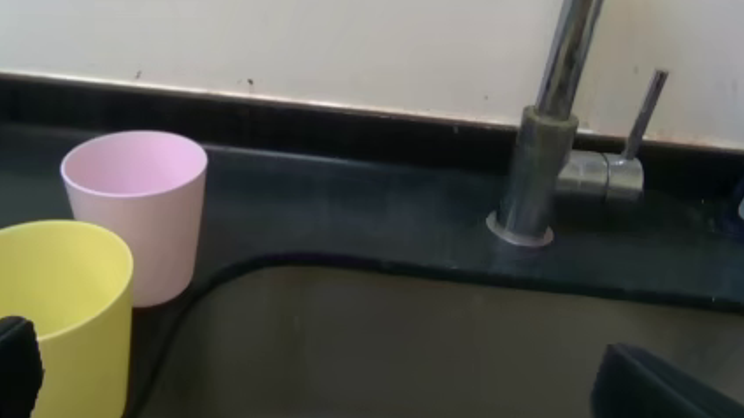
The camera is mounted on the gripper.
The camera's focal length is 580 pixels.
Which way along the image's horizontal axis does the tap need to go to meet the yellow cup at [44, 271]? Reply with left or right. Left.
In the frame, is the pink cup at [134, 172] left or right of the gripper jaws? Left.
relative to the camera, is the yellow cup at [44, 271] farther or closer than the tap? Closer.
